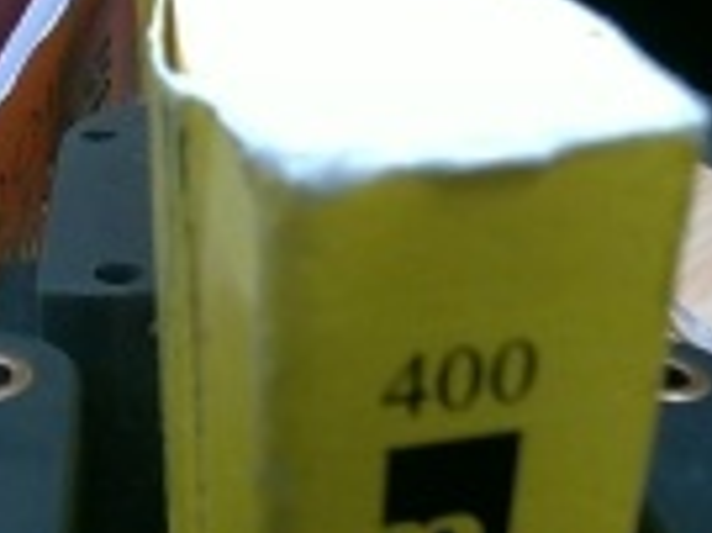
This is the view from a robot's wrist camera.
Q1. How far is the yellow-spined paperback at (403,366) from me, looking through this camera? Use cm.
A1. The camera is 5.1 cm from the yellow-spined paperback at (403,366).

Q2. Please report the distance between the lens and the surface at (688,23). Use cm.
A2. Maybe 138.8 cm.

Q3. Quick one: depth of the surface at (672,488)? Use cm.
A3. 7.1 cm from the camera.

Q4. whats closer to the camera the surface at (440,514) or the surface at (60,319)
A4. The surface at (440,514) is nearer the lens.

Q5. Is the camera more than 73 cm away from the surface at (709,208)? Write 1 for yes and 0 for no.
A5. 0

Q6. How far back from the lens is the surface at (556,203)? Use cm.
A6. I'd say 5.0 cm.

